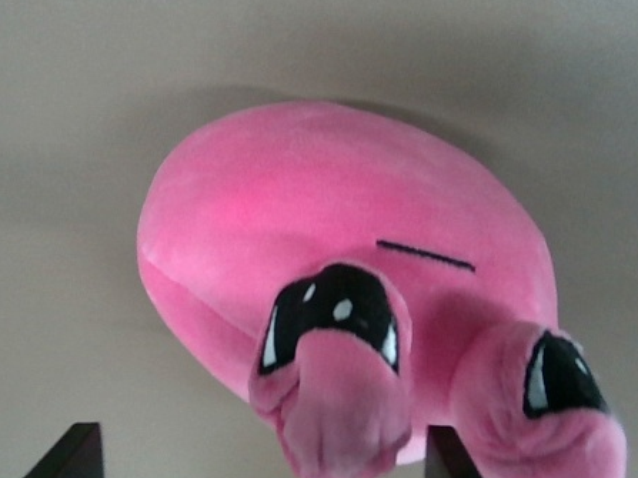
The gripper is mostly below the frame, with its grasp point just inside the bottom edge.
Prompt: how do i move the hand so it points straight at the pink toy at (323,221), left/right and up/down
Response: Right by 1.8 cm, then up by 6.9 cm

Prompt: what is distance of the pink toy at (323,221) to the camera
Response: 18.0 cm

